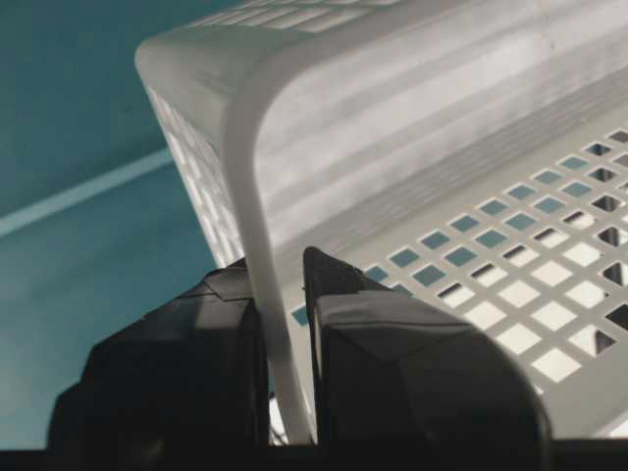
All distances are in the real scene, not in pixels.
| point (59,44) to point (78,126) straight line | 6.2 centimetres |
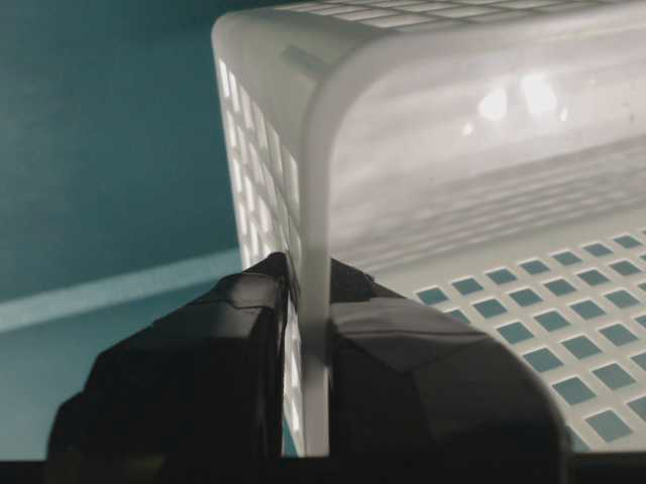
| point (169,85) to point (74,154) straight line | 4.5 centimetres |
